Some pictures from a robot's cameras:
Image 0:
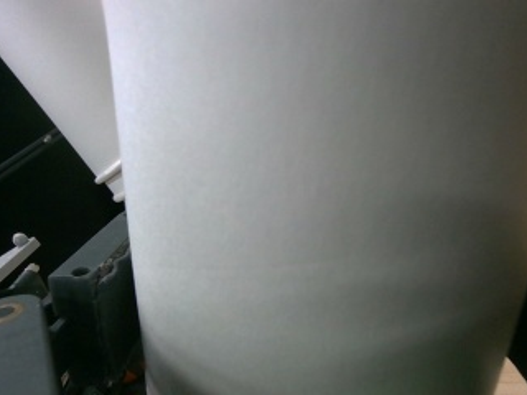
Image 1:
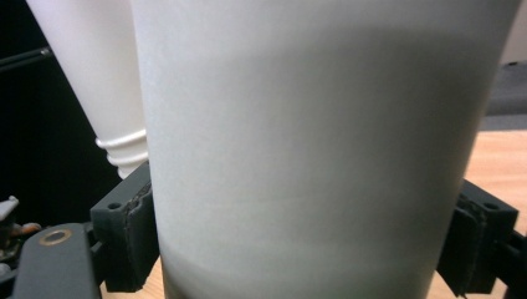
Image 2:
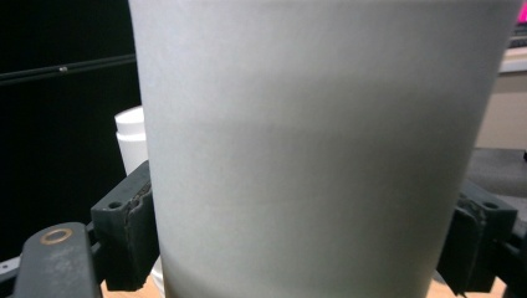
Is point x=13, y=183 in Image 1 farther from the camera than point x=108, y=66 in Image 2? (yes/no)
no
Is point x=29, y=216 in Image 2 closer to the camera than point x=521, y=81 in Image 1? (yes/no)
yes
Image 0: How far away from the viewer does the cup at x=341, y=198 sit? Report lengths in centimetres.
~4.9 cm
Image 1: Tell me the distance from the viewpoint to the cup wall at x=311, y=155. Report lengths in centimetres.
~4.6 cm
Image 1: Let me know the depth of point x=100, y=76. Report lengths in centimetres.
~17.3 cm
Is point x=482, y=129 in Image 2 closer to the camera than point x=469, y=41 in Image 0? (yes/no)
no
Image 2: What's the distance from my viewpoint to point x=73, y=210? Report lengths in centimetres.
~125.5 cm
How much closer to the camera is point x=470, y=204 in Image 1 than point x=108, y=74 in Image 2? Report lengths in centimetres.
121.2 cm
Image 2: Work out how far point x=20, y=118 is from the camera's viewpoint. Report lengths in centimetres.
~104.9 cm
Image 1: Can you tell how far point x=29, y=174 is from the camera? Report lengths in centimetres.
~112.3 cm
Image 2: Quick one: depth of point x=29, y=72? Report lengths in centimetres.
~103.1 cm
